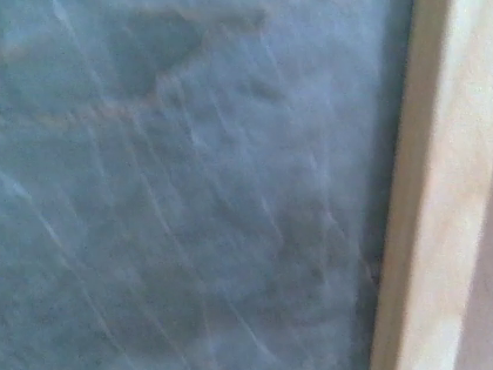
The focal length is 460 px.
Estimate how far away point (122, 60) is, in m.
0.087
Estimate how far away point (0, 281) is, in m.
0.097
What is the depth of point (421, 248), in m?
0.099
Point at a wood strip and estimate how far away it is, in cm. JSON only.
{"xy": [471, 11], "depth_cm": 8.5}
